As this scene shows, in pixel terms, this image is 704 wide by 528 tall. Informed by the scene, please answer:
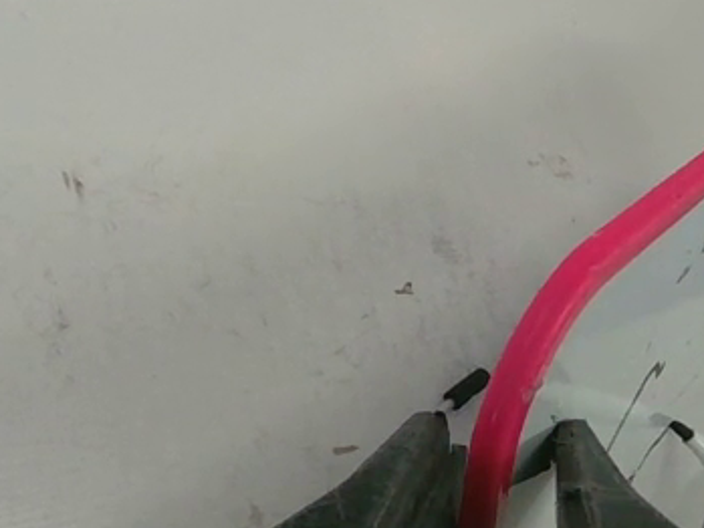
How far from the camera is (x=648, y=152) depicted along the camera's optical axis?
599 millimetres

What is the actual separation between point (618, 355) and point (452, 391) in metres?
0.29

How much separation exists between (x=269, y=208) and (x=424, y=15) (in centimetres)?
18.4

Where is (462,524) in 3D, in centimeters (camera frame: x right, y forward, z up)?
(1.6, 12.5, -3.8)

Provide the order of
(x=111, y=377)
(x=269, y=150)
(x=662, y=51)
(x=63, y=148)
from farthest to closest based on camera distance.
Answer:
1. (x=662, y=51)
2. (x=269, y=150)
3. (x=63, y=148)
4. (x=111, y=377)

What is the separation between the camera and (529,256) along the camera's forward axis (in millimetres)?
497

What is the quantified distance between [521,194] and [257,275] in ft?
0.60

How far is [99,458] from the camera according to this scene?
0.34 meters

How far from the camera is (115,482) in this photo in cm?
34.1

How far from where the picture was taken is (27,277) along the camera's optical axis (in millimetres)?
359

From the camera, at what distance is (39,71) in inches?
15.68

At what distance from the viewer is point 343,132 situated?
1.527 feet

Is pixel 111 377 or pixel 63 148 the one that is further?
pixel 63 148

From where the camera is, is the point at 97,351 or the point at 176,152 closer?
the point at 97,351

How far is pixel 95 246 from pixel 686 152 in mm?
436

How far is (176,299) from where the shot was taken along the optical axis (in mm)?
383

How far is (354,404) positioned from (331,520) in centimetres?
30.8

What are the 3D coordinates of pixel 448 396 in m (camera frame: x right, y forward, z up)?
(0.048, 0.428, -0.065)

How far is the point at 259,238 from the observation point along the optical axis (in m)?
0.41

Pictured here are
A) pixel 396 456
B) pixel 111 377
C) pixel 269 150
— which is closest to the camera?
pixel 396 456

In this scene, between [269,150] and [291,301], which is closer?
[291,301]

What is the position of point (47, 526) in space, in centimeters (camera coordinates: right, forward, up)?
(-10.4, 32.4, -9.2)

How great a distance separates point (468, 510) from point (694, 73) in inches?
25.01
